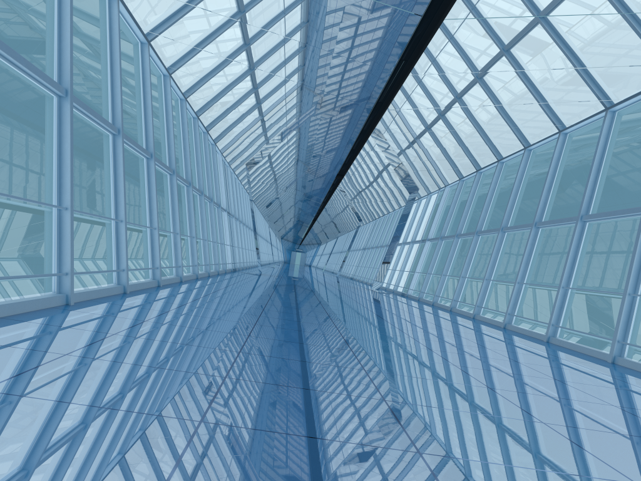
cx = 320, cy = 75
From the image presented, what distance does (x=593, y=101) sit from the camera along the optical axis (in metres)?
10.1

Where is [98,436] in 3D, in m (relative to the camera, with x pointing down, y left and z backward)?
(1.41, 0.87, -2.07)

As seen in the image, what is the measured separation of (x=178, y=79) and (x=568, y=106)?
8641 millimetres

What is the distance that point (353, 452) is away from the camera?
7.56 feet

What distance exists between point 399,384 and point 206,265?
11.9m

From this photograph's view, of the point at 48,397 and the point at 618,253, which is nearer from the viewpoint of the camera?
the point at 48,397

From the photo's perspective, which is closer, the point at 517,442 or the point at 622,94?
the point at 517,442

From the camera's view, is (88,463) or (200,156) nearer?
(88,463)

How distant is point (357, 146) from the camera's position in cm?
1370

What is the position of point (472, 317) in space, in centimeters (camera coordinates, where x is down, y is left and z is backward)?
(596, -375, -1304)

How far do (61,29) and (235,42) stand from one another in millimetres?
3060

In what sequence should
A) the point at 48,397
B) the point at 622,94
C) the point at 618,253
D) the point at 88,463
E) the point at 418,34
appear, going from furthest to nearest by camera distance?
the point at 618,253
the point at 622,94
the point at 418,34
the point at 48,397
the point at 88,463

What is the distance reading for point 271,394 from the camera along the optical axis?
10.1ft

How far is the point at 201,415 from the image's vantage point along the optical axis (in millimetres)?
2510

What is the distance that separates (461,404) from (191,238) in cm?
1085

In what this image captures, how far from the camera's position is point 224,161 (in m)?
23.8

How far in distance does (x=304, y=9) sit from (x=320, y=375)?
4360mm

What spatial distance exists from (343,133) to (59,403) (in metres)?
9.94

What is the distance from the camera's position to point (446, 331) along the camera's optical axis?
8.62m

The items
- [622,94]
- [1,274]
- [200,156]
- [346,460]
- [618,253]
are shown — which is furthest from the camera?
[618,253]

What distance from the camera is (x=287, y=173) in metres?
20.9

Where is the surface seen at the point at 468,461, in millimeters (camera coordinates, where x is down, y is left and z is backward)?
(1749, -670, -2398)

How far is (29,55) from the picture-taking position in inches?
1413
